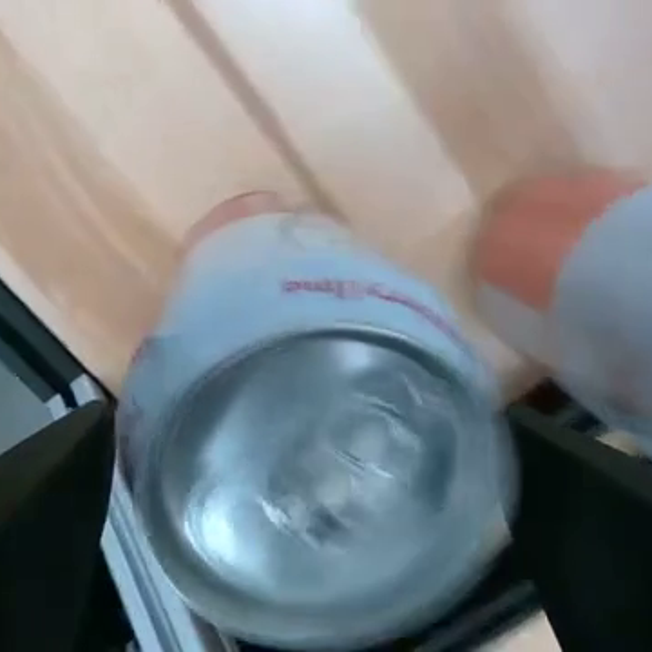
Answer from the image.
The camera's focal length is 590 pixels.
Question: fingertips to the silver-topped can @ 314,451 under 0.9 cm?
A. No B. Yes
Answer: A. No

